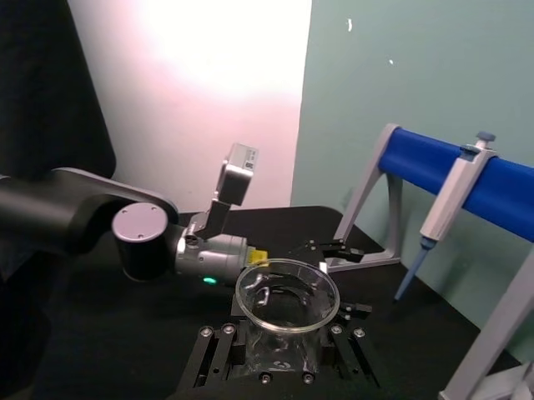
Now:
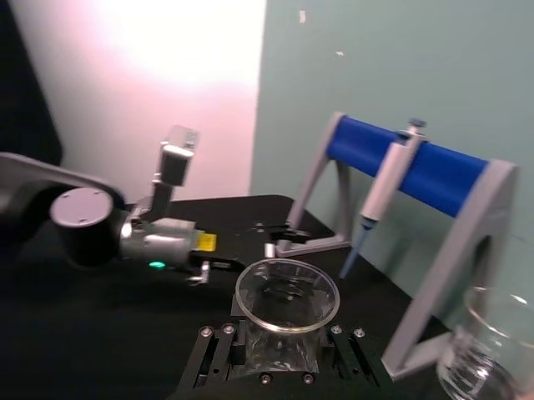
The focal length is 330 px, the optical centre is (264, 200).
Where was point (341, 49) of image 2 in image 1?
[392, 57]
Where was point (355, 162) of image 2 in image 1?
[410, 176]
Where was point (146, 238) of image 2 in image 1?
[200, 254]
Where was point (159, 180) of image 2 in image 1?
[217, 198]
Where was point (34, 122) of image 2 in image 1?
[91, 134]
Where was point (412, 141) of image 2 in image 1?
[479, 156]
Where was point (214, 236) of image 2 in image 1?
[265, 252]
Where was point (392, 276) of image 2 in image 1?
[449, 297]
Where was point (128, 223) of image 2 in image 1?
[182, 239]
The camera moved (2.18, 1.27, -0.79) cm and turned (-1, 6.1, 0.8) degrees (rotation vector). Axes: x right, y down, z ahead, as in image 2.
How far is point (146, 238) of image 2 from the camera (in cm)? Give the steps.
Same point in image 1: (200, 254)
Lens distortion: small
Corrected for the turn = (200, 254) rotated by (1, -6.1, -0.8) degrees = (164, 251)
Parallax in x = 164 - 146 = 18 px
Pixels from centre = 164 - 264 = -100 px
Depth = (focal length * move right - pixels from centre * move ahead) / parallax = (330 * 2.18 - (-100) * (-0.79)) / 18 = (719.4 - 79) / 18 = 640.4 / 18 = 35.6 cm
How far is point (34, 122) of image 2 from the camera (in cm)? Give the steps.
Same point in image 1: (91, 134)
Lens distortion: small
Corrected for the turn = (91, 134) rotated by (1, -6.1, -0.8) degrees = (42, 126)
Parallax in x = 42 - 34 = 8 px, too small to triangulate
Depth ~ 68.9 cm
